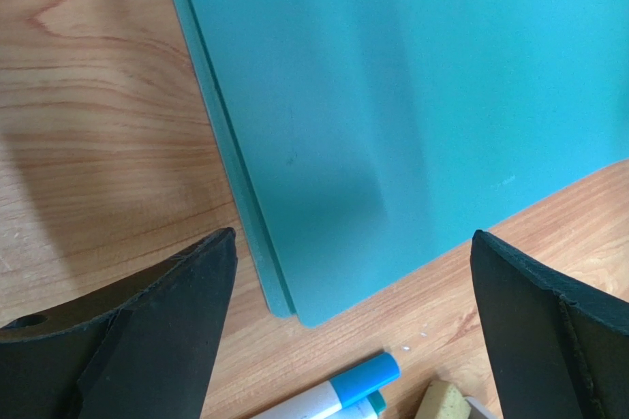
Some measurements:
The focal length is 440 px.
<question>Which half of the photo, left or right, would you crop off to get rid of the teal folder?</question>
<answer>right</answer>
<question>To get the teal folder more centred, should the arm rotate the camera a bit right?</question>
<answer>yes</answer>
